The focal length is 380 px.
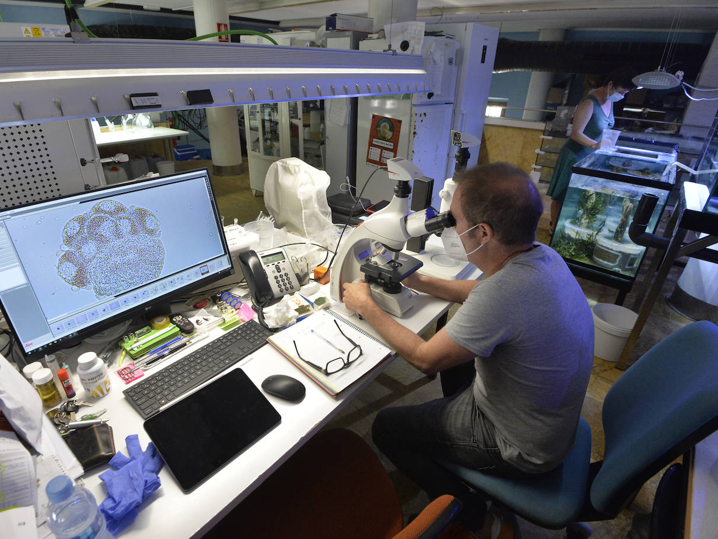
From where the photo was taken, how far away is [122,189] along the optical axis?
1061 mm

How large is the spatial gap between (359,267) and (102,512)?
1009 mm

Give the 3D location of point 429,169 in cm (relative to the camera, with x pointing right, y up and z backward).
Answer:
(63, 90, -345)

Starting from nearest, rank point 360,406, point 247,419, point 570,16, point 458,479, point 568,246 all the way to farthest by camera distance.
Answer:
point 247,419 → point 458,479 → point 360,406 → point 568,246 → point 570,16

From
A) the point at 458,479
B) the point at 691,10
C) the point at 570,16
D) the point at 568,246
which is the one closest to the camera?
the point at 458,479

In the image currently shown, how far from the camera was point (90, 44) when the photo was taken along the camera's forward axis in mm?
724

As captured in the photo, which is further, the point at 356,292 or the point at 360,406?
the point at 360,406

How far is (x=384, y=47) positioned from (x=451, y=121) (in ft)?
3.89

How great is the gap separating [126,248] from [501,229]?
1.07 meters

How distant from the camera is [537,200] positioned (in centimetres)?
106

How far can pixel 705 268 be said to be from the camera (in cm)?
273

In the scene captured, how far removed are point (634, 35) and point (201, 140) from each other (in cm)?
794

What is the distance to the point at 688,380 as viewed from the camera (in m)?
0.91

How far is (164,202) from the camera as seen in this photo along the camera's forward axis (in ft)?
3.80

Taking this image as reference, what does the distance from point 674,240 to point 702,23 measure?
4839 mm

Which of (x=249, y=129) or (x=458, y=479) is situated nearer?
(x=458, y=479)

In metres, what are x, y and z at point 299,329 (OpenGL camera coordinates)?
(-0.20, -0.20, -1.27)

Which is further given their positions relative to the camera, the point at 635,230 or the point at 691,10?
the point at 691,10

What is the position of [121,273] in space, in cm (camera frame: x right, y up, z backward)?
(-70, -1, -109)

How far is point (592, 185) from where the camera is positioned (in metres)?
2.75

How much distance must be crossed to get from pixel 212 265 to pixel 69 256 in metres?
0.43

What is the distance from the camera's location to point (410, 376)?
223 centimetres

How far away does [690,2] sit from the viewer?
12.1 ft
